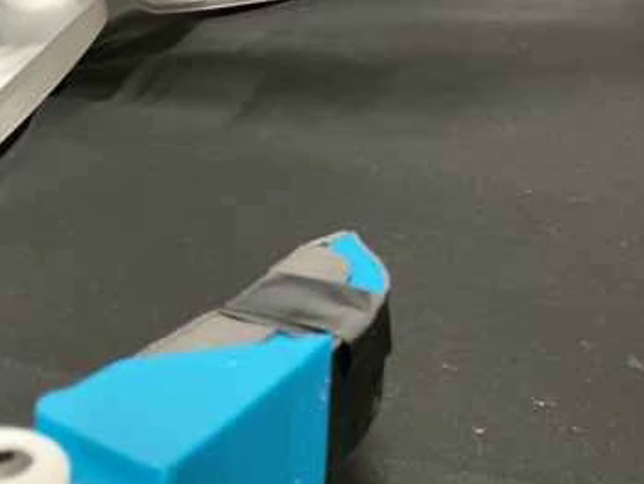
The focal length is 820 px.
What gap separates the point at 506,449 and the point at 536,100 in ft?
0.744

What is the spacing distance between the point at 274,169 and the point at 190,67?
13.8 centimetres

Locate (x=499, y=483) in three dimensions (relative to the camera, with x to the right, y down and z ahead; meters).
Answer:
(0.047, 0.064, 0.236)

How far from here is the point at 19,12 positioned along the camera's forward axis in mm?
499

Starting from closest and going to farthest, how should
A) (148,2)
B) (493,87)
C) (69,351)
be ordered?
(69,351), (493,87), (148,2)

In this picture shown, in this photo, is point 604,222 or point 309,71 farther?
point 309,71

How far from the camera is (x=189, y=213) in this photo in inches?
13.82

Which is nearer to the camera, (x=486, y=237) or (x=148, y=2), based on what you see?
(x=486, y=237)

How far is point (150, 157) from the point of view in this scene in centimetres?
39.2

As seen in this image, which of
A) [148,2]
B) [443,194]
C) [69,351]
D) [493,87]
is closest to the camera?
[69,351]

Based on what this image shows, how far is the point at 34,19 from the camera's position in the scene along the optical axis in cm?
48.8

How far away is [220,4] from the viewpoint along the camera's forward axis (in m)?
0.550

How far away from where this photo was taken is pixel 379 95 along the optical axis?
0.439 m

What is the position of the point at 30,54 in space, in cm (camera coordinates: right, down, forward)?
(-16.1, -10.4, 43.8)

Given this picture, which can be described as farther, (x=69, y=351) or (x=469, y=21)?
(x=469, y=21)

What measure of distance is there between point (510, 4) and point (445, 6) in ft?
0.130

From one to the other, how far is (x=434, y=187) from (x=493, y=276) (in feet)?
0.208

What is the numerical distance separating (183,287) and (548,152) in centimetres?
17.8

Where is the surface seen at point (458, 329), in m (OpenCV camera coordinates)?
(0.045, 0.029, 0.285)

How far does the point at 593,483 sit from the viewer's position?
236 millimetres

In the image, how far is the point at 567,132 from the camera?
1.297ft

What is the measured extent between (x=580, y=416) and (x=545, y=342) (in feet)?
0.100

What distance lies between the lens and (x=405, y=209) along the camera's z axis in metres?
0.347
